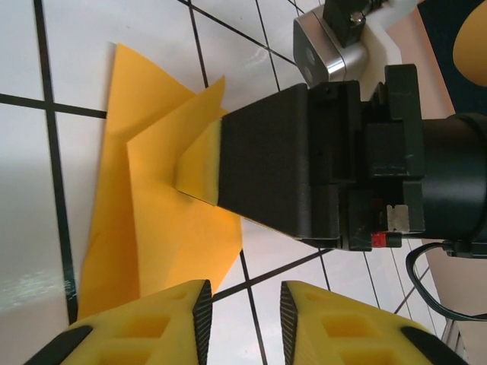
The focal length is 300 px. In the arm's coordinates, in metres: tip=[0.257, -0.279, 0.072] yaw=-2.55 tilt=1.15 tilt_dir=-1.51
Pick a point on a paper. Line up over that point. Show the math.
Paper: at (186, 239)
Where the gripper would land: (137, 302)
Gap right in the image ≈ 0.023 m
Gap up in the image ≈ 0.033 m
Image right, in the arm's axes = (cos(yaw), sin(yaw)) = (cos(-2.55), sin(-2.55)) = (-0.830, -0.558)
Image up, in the arm's axes = (-sin(yaw), cos(yaw)) = (0.558, -0.830)
Move = gap right · image right + gap up · image up = 0.023 · (-0.830, -0.558) + 0.033 · (0.558, -0.830) = (-0.001, -0.040) m
New position = tip + move = (0.257, -0.279) + (-0.001, -0.040) = (0.256, -0.319) m
Length of the move = √((-0.001)² + (-0.040)²) = 0.040 m
Lined up already (within 0.02 m)? 0.040 ≥ 0.02, so no
